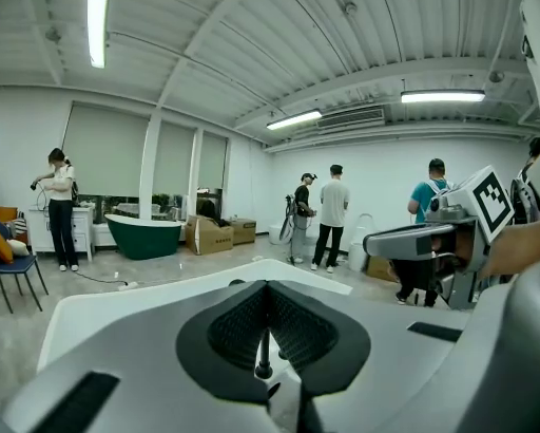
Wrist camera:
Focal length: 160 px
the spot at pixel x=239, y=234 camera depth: 3.4 m.
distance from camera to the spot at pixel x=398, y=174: 2.6 m.
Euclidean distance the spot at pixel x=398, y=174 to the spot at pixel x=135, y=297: 3.9 m.
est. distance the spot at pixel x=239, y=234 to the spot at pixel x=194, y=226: 1.1 m.
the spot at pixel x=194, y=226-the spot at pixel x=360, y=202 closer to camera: The spot at pixel x=194, y=226.
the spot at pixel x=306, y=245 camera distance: 3.1 m.
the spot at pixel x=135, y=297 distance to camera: 0.6 m.
